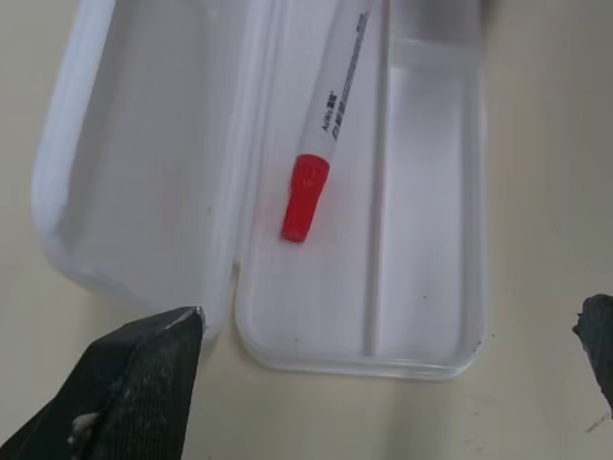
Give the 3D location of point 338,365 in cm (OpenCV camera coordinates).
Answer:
(1.1, 4.7, 19.0)

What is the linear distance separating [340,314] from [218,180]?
69mm

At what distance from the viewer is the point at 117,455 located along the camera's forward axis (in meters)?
0.066

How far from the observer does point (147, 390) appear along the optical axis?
0.247 ft

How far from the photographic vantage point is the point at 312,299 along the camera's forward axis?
0.200 meters

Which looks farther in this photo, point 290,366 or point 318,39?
point 318,39

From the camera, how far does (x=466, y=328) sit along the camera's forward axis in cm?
19.3

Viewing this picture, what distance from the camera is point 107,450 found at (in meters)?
0.064

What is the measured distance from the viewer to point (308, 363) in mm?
191

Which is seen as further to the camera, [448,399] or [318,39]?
[318,39]

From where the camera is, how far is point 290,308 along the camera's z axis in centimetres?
19.9

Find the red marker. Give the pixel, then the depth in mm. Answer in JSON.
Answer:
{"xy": [327, 103], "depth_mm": 223}

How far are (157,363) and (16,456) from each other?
22 millimetres

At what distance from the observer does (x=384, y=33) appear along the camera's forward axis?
0.244m

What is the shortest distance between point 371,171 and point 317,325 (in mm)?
64

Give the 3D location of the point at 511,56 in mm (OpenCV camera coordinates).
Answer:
(87, -74, 238)

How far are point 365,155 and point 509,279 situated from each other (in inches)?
2.85
